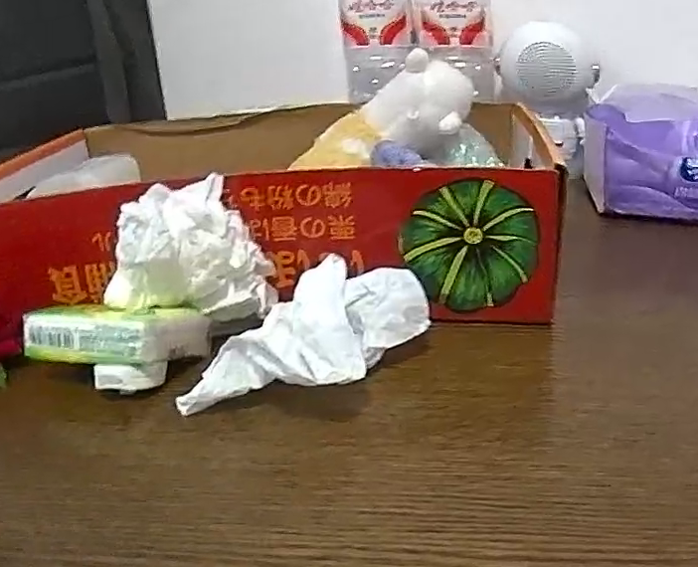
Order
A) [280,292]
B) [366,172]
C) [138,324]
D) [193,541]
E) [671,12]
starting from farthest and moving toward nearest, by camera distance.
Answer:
[671,12]
[280,292]
[366,172]
[138,324]
[193,541]

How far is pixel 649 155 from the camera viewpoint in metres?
0.469

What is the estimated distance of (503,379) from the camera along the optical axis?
281 mm

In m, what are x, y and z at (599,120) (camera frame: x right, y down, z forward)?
(0.172, -0.121, 0.490)

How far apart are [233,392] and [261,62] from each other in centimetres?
48.9

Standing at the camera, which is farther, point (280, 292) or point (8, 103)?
point (8, 103)

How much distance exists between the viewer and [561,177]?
0.300 metres

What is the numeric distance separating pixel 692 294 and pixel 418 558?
249mm

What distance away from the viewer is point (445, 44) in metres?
0.597

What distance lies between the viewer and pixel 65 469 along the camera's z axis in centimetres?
23.9

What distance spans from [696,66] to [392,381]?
526mm

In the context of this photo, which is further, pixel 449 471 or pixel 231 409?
pixel 231 409

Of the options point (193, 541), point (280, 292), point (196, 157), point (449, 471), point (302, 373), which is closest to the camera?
point (193, 541)

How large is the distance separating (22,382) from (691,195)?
425 mm

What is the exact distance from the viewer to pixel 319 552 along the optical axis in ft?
0.638

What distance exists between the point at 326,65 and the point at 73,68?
227mm

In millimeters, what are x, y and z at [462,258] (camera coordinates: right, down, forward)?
(48, -12, 316)

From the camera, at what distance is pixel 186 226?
0.952 feet

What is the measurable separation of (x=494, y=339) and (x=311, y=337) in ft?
0.319

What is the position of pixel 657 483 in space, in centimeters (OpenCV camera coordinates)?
(10.0, 5.8, 21.7)

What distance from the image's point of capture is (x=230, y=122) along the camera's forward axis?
537 millimetres

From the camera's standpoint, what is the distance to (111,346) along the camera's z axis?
275 mm

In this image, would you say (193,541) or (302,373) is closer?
(193,541)
